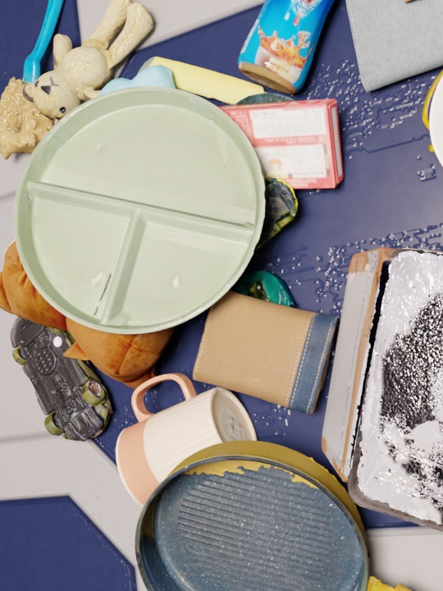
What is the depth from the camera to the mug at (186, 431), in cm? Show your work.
Edges: (118, 471), (240, 401)
Real span parallel to the image plane ≈ 13.1 cm
Span in pixels = √((240 - 118)² + (471 - 401)²) = 141 px
Focal length ≈ 750 px
Distance from the camera = focal length × real span / span in pixels = 750 × 13.1 / 141 = 69.7 cm
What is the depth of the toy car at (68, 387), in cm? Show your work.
Edges: (23, 319), (80, 441)
Real span parallel to the image plane ≈ 14.2 cm
Span in pixels = √((80 - 23)² + (441 - 319)²) = 135 px
Distance from the camera = focal length × real span / span in pixels = 750 × 14.2 / 135 = 78.9 cm
